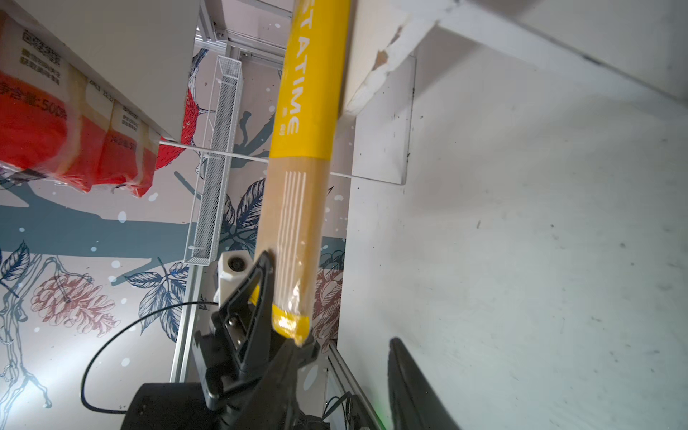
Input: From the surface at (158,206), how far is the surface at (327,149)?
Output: Around 0.616 meters.
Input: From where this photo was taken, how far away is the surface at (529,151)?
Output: Maybe 0.205 meters.
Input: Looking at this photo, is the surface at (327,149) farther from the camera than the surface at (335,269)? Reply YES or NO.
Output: NO
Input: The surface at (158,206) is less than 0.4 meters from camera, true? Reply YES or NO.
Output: NO
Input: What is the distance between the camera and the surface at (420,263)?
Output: The depth is 0.332 meters.
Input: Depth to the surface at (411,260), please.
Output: The depth is 0.351 meters.
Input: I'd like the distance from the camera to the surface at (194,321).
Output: 0.572 meters.
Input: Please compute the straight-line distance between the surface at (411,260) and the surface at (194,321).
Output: I get 0.534 meters.
